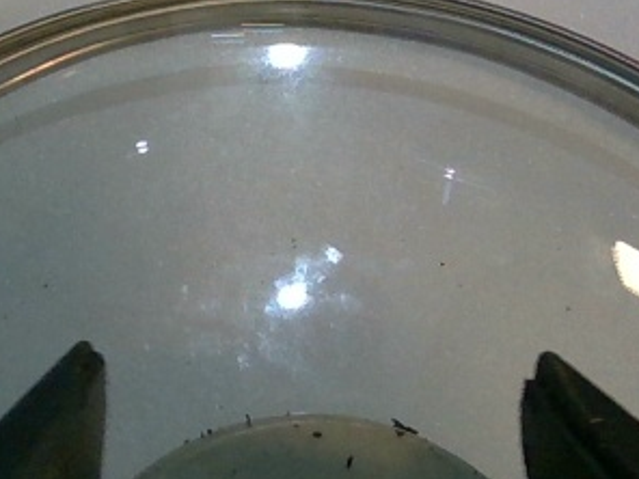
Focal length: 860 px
Question: Which is the more faraway one, pixel (160,382) or pixel (551,452)?
Answer: pixel (160,382)

Question: Estimate the camera's range to pixel (294,251). Report lengths in inches. Just the number.
Answer: 6.7

Question: How long would a straight line from pixel (208,87) to pixel (255,117) be? Report lengths in inches. Just the number.
Answer: 0.5

Question: What's the depth of pixel (255,117) in this frame? Report lengths in inches. Just the number.
Answer: 7.0

Question: How far into the scene is pixel (208,87), counting from the camera? Report lengths in inches. Just the number.
Answer: 7.0

Question: Need depth of pixel (102,294) from the camera. Report lengths in inches. Just the number.
Answer: 6.4

Question: Camera distance of pixel (147,219)? Report lengths in inches. Just the number.
Answer: 6.6

